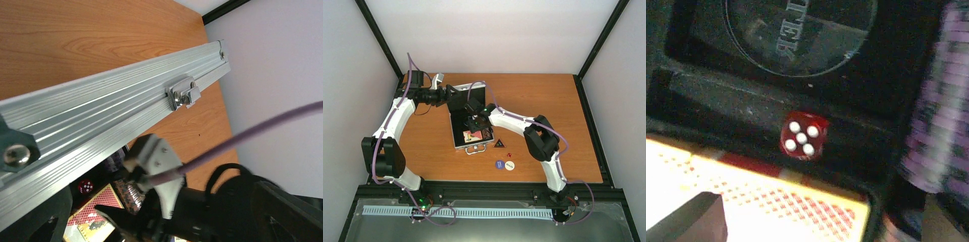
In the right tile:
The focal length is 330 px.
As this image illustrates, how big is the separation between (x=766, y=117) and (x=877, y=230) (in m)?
0.06

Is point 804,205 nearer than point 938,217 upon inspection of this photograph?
No

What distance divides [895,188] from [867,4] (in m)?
0.07

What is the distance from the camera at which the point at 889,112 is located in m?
0.13

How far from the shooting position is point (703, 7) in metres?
0.14

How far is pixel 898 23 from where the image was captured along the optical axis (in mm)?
126

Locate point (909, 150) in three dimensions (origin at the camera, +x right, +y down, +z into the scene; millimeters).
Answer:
(35, 10, 112)

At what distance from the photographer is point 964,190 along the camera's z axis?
0.322 ft

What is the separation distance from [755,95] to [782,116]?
0.046ft

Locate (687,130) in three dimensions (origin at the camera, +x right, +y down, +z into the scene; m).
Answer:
(-0.046, 0.004, 0.130)

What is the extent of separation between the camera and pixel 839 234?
0.401 feet

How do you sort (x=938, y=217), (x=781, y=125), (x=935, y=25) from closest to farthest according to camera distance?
(x=938, y=217)
(x=935, y=25)
(x=781, y=125)

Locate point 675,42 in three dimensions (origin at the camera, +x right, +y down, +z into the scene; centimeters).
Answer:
(-5.2, -3.1, 13.1)

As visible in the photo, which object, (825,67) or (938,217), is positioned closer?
(938,217)

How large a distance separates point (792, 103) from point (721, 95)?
31 millimetres

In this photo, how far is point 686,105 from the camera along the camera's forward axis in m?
0.14

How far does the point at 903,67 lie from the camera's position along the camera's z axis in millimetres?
127

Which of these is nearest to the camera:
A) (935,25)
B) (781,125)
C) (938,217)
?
(938,217)

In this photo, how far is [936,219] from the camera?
0.09 meters

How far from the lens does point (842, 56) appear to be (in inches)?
5.04

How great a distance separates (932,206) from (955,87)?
0.04 metres

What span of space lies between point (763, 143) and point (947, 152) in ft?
0.23
